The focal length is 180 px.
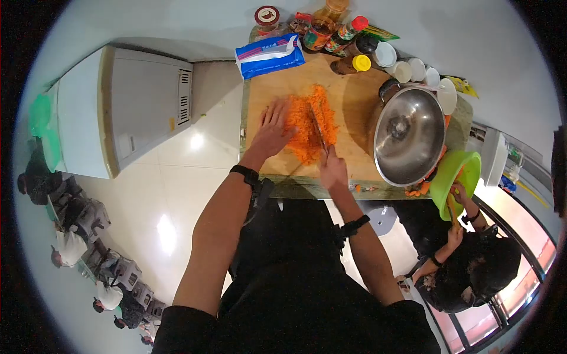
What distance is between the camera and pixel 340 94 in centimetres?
51.4

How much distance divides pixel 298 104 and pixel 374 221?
1.06 metres

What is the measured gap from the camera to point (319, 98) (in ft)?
1.63

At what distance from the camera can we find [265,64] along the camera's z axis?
1.312 feet

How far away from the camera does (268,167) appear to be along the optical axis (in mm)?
596

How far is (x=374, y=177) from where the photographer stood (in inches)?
26.45

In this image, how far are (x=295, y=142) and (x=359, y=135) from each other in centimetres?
23.1

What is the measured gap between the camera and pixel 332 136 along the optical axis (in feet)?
1.77

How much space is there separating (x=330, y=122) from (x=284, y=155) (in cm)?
17.5

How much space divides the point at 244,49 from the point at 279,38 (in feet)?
0.30

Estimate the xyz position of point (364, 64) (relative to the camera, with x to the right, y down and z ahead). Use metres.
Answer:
(0.170, -0.246, 0.335)

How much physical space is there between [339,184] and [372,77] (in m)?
0.37

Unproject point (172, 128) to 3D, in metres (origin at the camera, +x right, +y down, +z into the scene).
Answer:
(-0.715, -0.268, 0.919)

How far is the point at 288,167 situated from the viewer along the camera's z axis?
0.59 m

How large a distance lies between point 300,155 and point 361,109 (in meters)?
0.26

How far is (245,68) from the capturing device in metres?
0.41

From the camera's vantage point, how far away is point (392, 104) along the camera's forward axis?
534mm

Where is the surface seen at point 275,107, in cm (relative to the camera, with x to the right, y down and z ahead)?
(-3.9, -18.8, 50.1)
